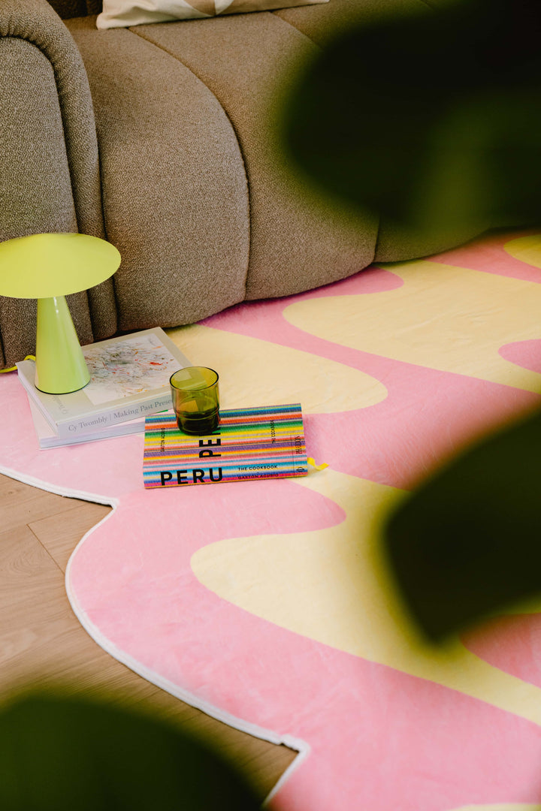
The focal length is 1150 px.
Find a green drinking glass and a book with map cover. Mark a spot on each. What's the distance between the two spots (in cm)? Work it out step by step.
Green drinking glass: at (195, 399), depth ≈ 178.6 cm
Book with map cover: at (111, 384), depth ≈ 191.9 cm
Offset across the image ≈ 15.2 cm
Depth offset = 191.9 - 178.6 = 13.3 cm
Distance = √(offset across the image² + depth offset²) = √(15.2² + 13.3²) = 20.2 cm
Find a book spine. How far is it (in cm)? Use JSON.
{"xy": [224, 473], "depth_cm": 179.3}
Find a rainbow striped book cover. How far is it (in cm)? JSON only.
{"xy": [225, 448], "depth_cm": 180.4}
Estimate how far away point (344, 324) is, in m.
2.19
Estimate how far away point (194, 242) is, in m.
2.03
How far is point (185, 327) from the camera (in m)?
2.19
